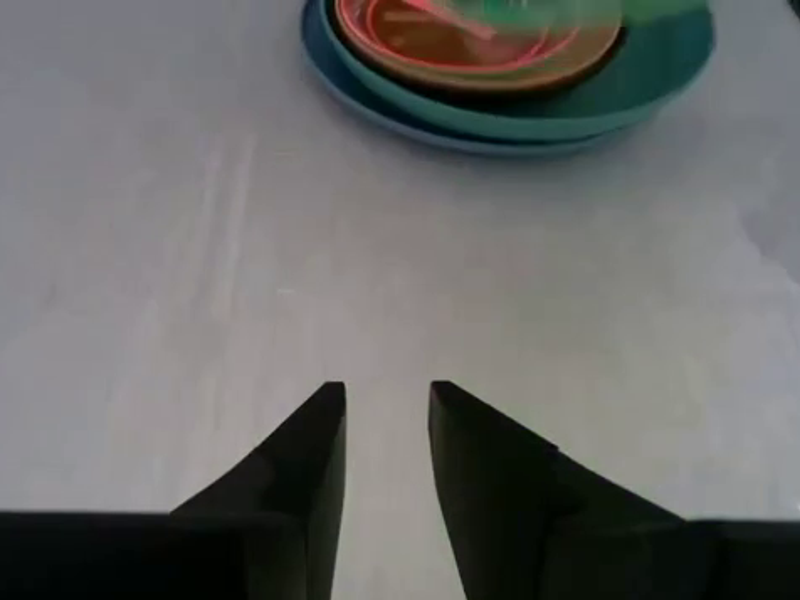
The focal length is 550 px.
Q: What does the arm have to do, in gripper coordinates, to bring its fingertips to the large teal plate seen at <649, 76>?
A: right by 177 millimeters; up by 76 millimeters; forward by 254 millimeters
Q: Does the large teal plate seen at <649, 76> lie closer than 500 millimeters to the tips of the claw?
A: yes
